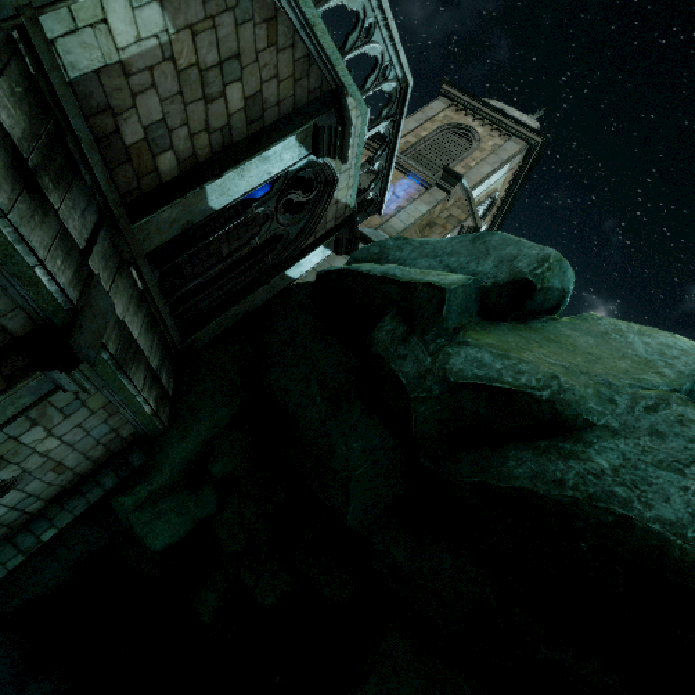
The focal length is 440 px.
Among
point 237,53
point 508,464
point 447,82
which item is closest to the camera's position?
point 508,464

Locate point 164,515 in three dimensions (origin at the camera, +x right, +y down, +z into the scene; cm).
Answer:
(-380, 348, 870)

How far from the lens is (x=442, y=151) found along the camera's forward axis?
20.1 meters

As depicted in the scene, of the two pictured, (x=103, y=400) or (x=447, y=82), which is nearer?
(x=103, y=400)

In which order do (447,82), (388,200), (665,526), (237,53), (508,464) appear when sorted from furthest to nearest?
(447,82), (388,200), (237,53), (508,464), (665,526)

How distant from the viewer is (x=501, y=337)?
22.1ft

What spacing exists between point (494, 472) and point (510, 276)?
2.98m

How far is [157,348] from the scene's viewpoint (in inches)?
307

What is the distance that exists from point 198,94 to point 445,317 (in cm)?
461

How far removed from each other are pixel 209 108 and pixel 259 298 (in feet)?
13.9

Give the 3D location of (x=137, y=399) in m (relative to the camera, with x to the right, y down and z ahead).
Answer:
(-3.66, 0.91, 7.38)

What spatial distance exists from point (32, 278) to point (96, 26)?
8.97 ft

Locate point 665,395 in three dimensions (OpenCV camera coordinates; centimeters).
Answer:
(376, 59, 561)

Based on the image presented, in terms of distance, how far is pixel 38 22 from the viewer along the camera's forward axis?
386 centimetres

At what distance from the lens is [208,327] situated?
9.03m

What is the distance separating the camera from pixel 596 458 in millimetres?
5189

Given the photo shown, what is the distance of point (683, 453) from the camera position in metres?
4.95

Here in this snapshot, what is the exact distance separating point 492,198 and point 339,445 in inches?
740

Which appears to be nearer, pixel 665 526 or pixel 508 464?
pixel 665 526

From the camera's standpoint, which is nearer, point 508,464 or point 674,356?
point 508,464

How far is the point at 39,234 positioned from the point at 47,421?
3.29 meters

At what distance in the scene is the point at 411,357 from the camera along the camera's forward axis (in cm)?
665

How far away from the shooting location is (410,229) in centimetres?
1673
